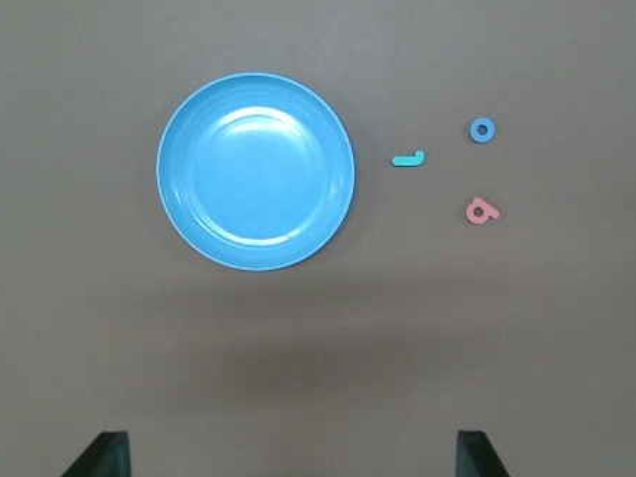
The left-right offset of the blue plate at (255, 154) with respect to the end effector is 0.07 metres to the left.
In the gripper's camera frame, the direction toward the blue plate is up.
Along where the gripper points, the separation between its tips and the blue plate is 0.42 metres.
